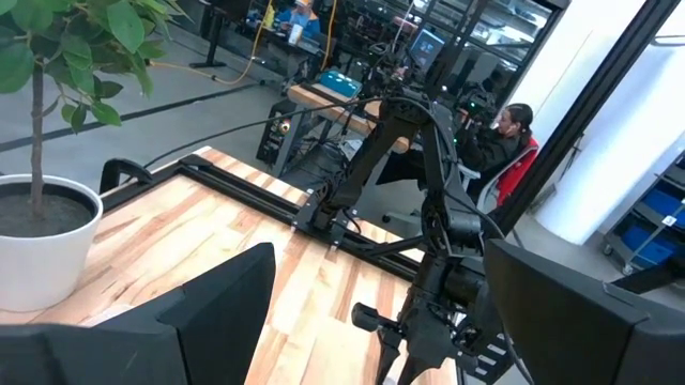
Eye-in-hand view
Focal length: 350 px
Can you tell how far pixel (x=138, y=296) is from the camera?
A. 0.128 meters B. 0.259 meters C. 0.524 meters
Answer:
C. 0.524 meters
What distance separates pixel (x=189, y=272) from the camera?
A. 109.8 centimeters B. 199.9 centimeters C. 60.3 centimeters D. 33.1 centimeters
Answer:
C. 60.3 centimeters
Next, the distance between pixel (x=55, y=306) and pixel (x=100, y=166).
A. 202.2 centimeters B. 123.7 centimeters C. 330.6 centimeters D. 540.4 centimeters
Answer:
A. 202.2 centimeters
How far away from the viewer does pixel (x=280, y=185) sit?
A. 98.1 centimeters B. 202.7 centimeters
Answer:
A. 98.1 centimeters
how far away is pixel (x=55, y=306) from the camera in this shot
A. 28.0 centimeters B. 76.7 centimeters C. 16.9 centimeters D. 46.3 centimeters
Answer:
D. 46.3 centimeters
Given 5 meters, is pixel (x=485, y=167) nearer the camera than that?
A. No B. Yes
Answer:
B. Yes
